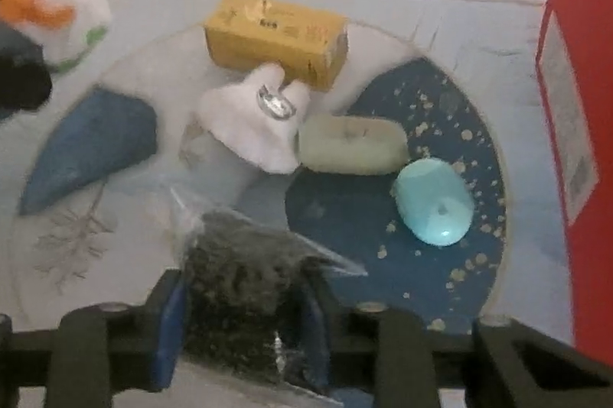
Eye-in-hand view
Q: Longest visible extent of the pale green soap bar located at (335, 144)?
A: 5.0 cm
Q: check: width of the pale green soap bar located at (335, 144) < 6 cm? Return a boolean.
A: true
Q: Not the pixel distance, the real one: how far is the small yellow carton located at (250, 30) from the pale green soap bar located at (335, 144)?
A: 8.1 cm
Q: Which one is more in the foreground, the pale green soap bar located at (335, 144) or the small yellow carton located at (250, 30)?
A: the pale green soap bar
